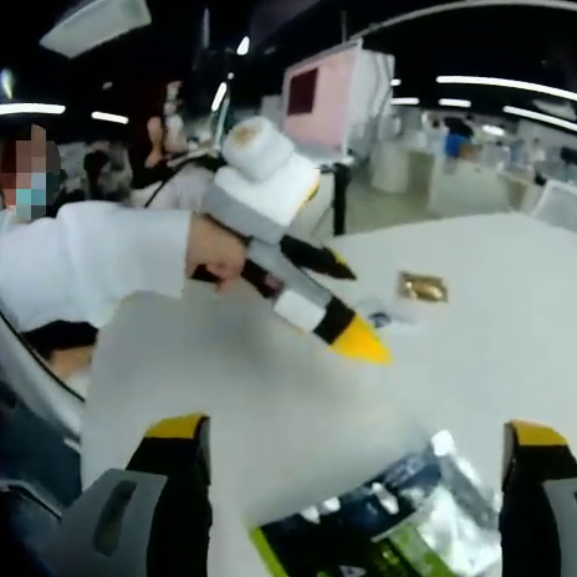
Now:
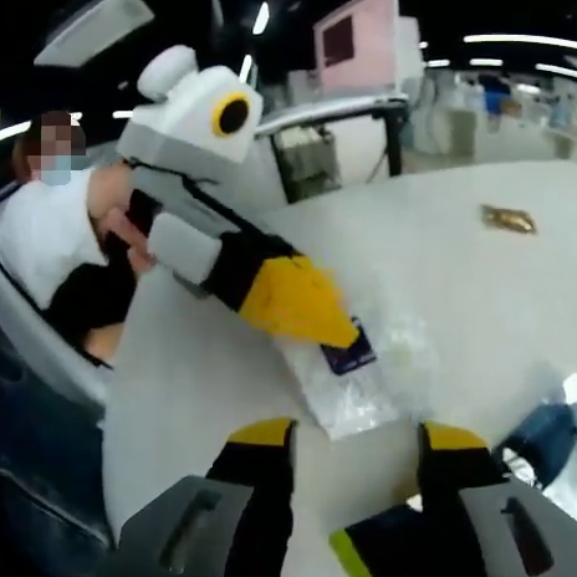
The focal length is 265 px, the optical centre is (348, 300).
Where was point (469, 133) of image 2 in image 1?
[426, 175]
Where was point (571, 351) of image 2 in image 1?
[450, 410]
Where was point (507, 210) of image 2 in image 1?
[424, 278]
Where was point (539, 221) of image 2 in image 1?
[452, 288]
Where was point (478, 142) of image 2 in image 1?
[433, 184]
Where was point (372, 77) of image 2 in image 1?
[324, 134]
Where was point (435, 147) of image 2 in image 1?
[393, 186]
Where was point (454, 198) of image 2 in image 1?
[379, 264]
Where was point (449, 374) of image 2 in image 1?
[339, 424]
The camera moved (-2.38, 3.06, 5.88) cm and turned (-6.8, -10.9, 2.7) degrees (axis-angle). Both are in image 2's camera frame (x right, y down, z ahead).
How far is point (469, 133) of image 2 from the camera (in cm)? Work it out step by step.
Same point in image 1: (426, 175)
Lens distortion: too large to triangulate
Estimated depth ≈ 235.4 cm
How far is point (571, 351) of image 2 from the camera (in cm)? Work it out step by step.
Same point in image 1: (450, 410)
Lens distortion: too large to triangulate
Estimated depth ≈ 13.0 cm
